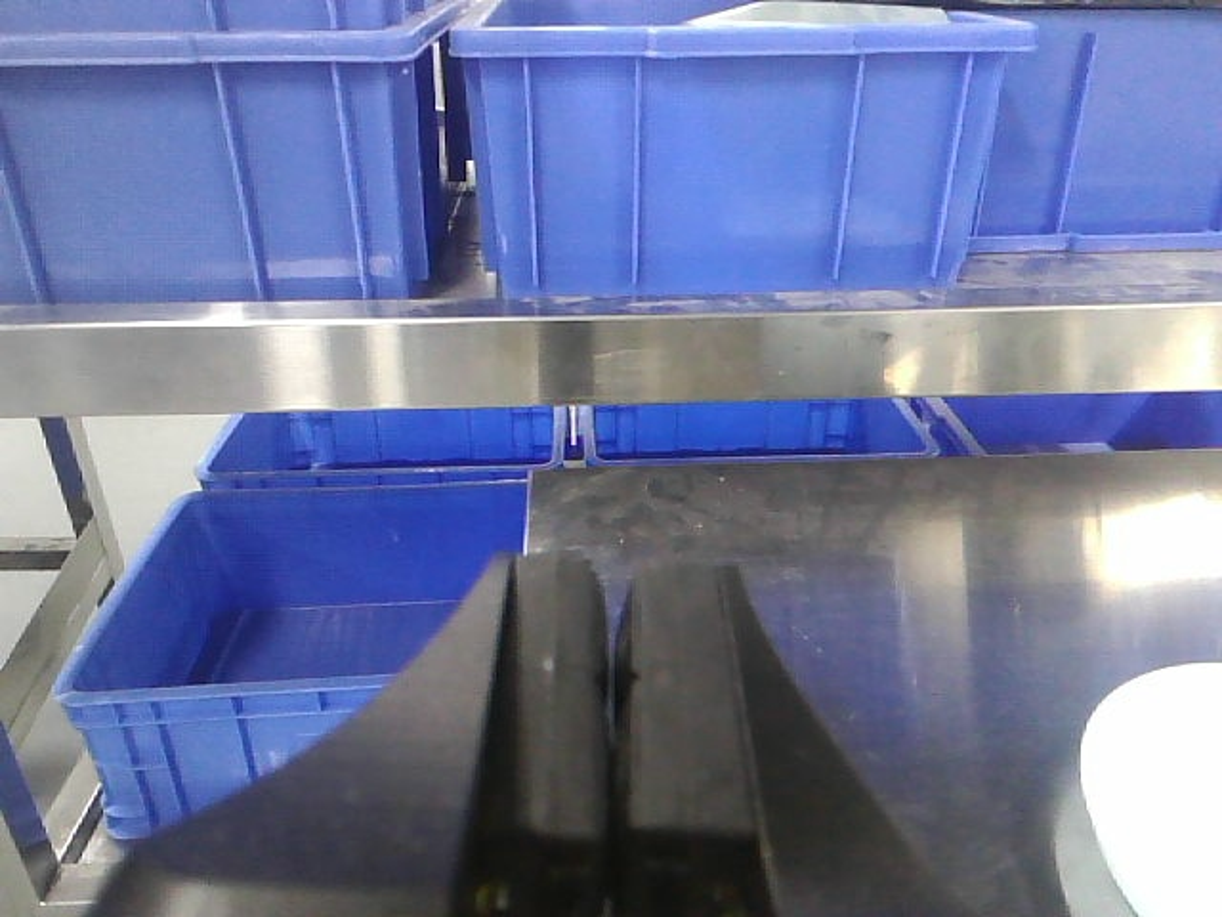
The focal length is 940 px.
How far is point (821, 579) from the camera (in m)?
0.500
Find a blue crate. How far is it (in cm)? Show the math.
Position in the image: (659, 157)
Edges: (474, 148), (988, 148)
Span in pixels = 988 - 474 = 514 px
Real span ≈ 32.3 cm
Depth = focal length * real span / span in pixels = 940 * 32.3 / 514 = 59.1 cm
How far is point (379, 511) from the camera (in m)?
1.087
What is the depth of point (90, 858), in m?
0.845
